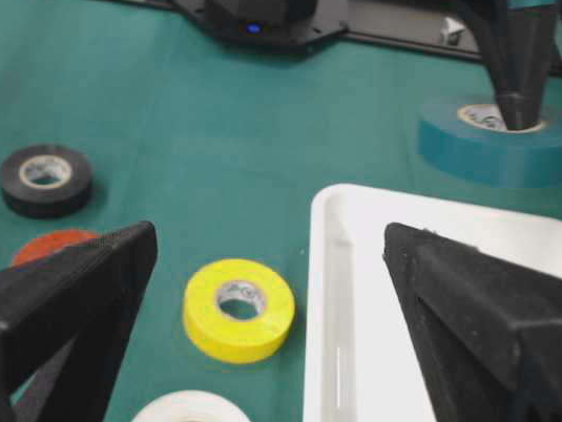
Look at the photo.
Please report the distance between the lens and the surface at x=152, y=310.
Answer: ~44.9 centimetres.
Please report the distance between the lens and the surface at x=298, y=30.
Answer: ~71.2 centimetres.
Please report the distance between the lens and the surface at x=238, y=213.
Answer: ~52.9 centimetres.
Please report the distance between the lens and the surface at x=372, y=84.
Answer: ~70.2 centimetres.
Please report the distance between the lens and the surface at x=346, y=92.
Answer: ~68.2 centimetres.
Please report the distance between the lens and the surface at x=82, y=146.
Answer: ~55.4 centimetres.
